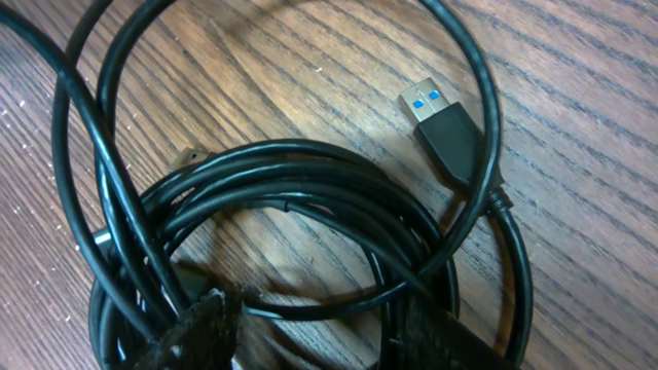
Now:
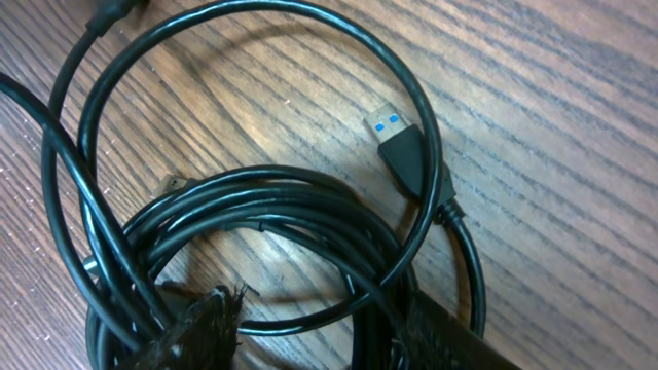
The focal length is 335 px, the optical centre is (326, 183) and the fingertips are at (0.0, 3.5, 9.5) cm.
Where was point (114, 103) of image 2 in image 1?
[136, 74]
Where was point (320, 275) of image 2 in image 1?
[353, 260]
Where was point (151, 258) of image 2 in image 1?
[168, 229]
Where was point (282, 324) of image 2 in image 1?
[311, 310]
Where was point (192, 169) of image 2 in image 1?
[216, 143]
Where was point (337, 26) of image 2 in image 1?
out of view
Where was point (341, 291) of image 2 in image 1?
[376, 276]
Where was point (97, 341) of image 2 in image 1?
[100, 320]
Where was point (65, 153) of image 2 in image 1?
[82, 105]
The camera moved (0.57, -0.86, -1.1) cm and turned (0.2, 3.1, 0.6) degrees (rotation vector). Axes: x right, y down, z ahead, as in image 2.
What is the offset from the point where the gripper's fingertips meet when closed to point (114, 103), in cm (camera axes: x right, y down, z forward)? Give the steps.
In image 1: (136, 74)
Lens distortion: small
Without the rotation = (136, 74) rotated by (-0.2, -3.1, -0.6) degrees = (110, 74)
Disparity in y = 74 − 103 = -29 px
Pixels from centre = 74 − 183 = -109 px
Depth = (focal length × move down − pixels from centre × move ahead) ÷ disparity = (335 × (-0.86) − (-109) × (-1.1)) ÷ (-29) = (-288.1 − 119.9) ÷ (-29) = -408 ÷ (-29) = 14.1 cm
Right of the camera = (x − centre x) × depth ÷ focal length = (114 − 326) × 14.1 ÷ 335 = -8.9 cm
Down from the camera = (y − centre y) × depth ÷ focal length = (103 − 183) × 14.1 ÷ 335 = -3.4 cm
Offset = (right, down, depth) − fingertips = (-8.9, -3.4, 14.1) − (0.0, 3.5, 9.5) = (-8.9, -6.9, 4.6) cm
Would closing now pinch that exact spot? no
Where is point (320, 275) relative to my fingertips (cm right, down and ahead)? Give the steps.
In image 1: (353, 260)
Lens distortion: small
Without the rotation = (353, 260) rotated by (-0.2, -3.1, -0.6) degrees = (336, 261)
Disparity in x = 336 − 320 = 16 px
Pixels from centre = 336 − 326 = 10 px
Depth = (focal length × move right − pixels from centre × move ahead) ÷ disparity = (335 × 0.57 − 10 × (-1.1)) ÷ 16 = (190.95 − (-11)) ÷ 16 = 201.95 ÷ 16 = 12.6 cm
Right of the camera = (x − centre x) × depth ÷ focal length = (320 − 326) × 12.6 ÷ 335 = -0.2 cm
Down from the camera = (y − centre y) × depth ÷ focal length = (275 − 183) × 12.6 ÷ 335 = 3.5 cm
Offset = (right, down, depth) − fingertips = (-0.2, 3.5, 12.6) − (0.0, 3.5, 9.5) = (-0.2, 0.0, 3.1) cm
Would closing now pinch that exact spot? no
